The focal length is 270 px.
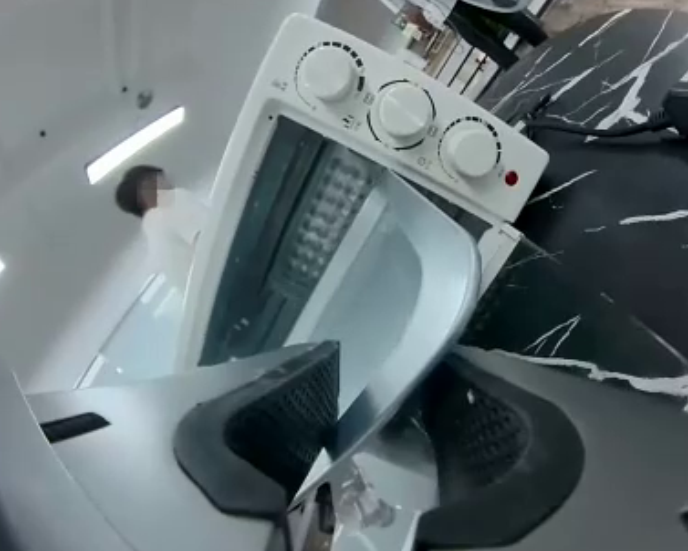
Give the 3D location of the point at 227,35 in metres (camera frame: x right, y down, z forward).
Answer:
(-1.492, -2.704, 2.382)

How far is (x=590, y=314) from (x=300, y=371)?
6.65 inches

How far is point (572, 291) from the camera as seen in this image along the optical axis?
153 mm

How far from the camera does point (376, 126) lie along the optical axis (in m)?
0.18

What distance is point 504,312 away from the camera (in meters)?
0.21

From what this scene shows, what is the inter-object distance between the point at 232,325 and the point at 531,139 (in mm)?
458

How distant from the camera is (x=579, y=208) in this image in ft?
0.53

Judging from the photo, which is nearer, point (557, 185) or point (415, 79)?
point (415, 79)

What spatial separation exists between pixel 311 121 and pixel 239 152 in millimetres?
63

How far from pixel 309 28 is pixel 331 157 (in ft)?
0.88

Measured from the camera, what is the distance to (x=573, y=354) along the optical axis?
13.7 centimetres

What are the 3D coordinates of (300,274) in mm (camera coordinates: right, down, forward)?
(-82, -1, 524)

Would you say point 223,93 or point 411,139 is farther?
point 223,93

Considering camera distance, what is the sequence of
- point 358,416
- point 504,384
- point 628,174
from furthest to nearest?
point 628,174 > point 358,416 > point 504,384

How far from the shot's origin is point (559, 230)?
0.583ft

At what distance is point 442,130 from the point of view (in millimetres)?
177

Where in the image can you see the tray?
(413, 292)

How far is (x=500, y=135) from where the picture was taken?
173 millimetres
